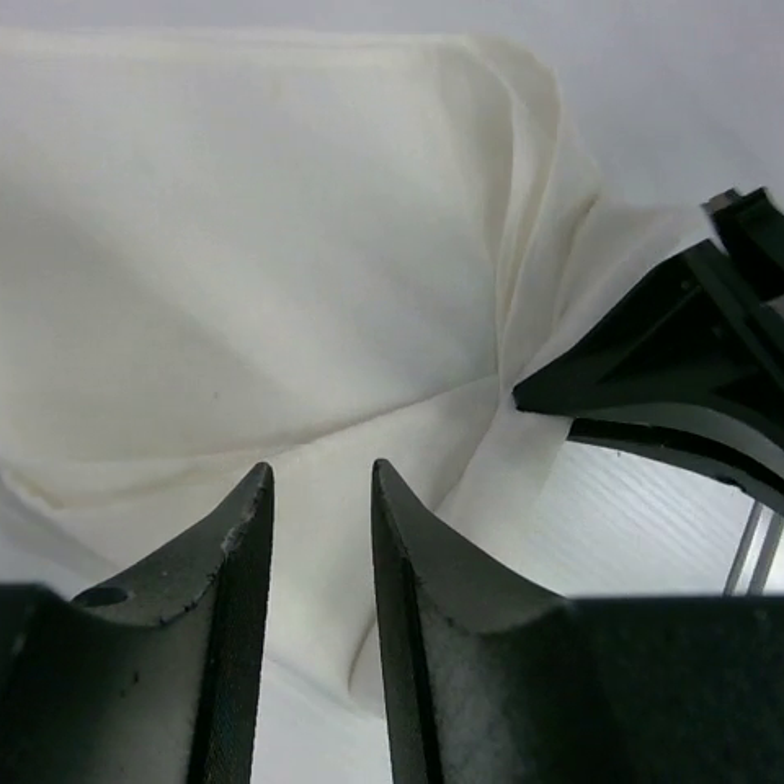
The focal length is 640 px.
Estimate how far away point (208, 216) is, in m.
0.216
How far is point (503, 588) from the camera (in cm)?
8.0
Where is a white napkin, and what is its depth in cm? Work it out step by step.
Pixel: (201, 245)
Endpoints: (285, 664), (302, 34)
Apparent span = √((302 − 285)² + (664 − 34)²) = 630 px
Real span ≈ 22.7 cm
Distance = focal length × real span / apparent span = 640 × 22.7 / 630 = 23.1 cm
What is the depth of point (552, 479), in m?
0.272
